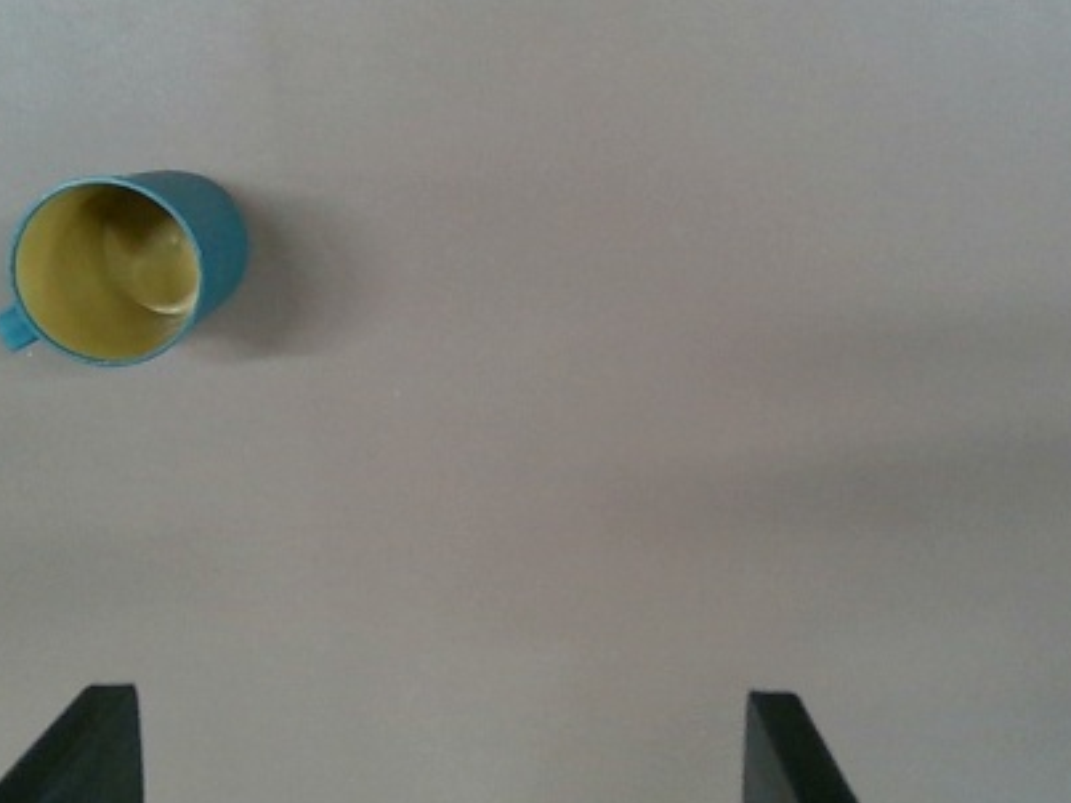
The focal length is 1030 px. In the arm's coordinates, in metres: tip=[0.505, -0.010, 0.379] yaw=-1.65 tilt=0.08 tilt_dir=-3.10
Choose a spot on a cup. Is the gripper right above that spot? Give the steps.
Cup: at (123, 261)
Spot straight below the gripper: (486, 311)
Offset right in the picture ≈ -0.185 m
Offset up in the picture ≈ 0.030 m
Picture right, in the arm's axes = (cos(yaw), sin(yaw)) = (cos(-1.65), sin(-1.65)) = (-0.079, -0.997)
Picture up, in the arm's axes = (-sin(yaw), cos(yaw)) = (0.997, -0.079)
Move = offset right × picture right + offset up × picture up = -0.185 × (-0.079, -0.997) + 0.030 × (0.997, -0.079) = (0.045, 0.182) m
New position = tip + move = (0.505, -0.010) + (0.045, 0.182) = (0.550, 0.172) m
Distance to move = √(0.045² + 0.182²) = 0.187 m
Lined up (within 0.02 m)? 0.187 ≥ 0.02, so no
